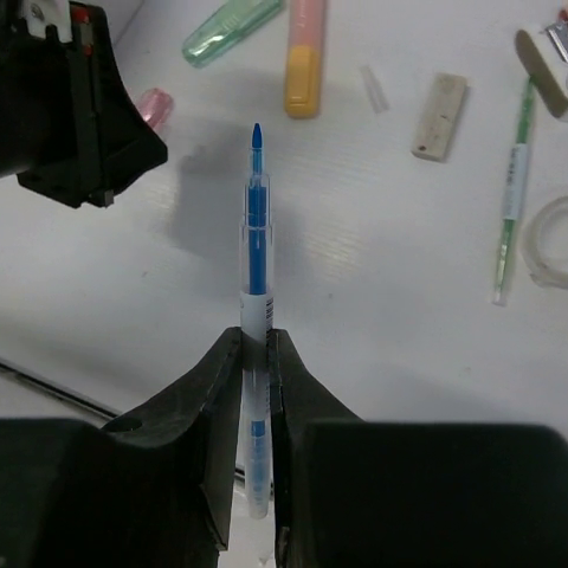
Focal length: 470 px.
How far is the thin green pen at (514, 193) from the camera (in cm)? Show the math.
Physical size ≈ 14.3 cm
Opposite edges: (497, 304), (532, 83)
Apparent size = √((532 - 497)² + (304 - 83)²) = 224 px
Distance = focal length · physical size / apparent size = 470 · 14.3 / 224 = 30.0 cm
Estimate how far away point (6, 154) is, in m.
0.20
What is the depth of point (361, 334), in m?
0.32
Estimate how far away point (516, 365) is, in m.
0.29
